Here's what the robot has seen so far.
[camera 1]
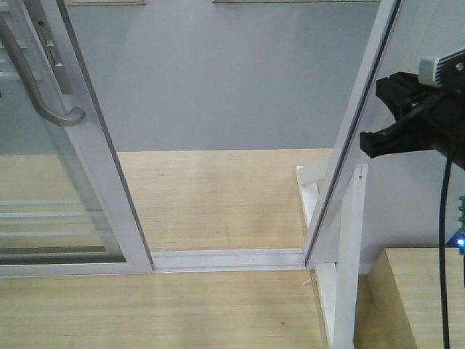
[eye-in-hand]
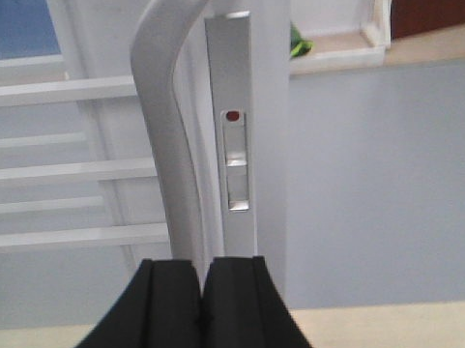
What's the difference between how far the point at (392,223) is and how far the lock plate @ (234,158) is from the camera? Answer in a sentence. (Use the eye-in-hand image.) That's about 120.8 centimetres.
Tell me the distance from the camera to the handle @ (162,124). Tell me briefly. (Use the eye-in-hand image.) Approximately 30.6 centimetres.
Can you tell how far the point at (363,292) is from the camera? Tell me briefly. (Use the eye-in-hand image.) Estimated at 133.0 centimetres.
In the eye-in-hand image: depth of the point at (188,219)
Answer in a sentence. That's 33.5 centimetres.
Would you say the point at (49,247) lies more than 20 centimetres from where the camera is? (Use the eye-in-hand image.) yes
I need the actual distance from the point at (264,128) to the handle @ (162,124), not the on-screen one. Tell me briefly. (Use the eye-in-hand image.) Approximately 6.7 centimetres.
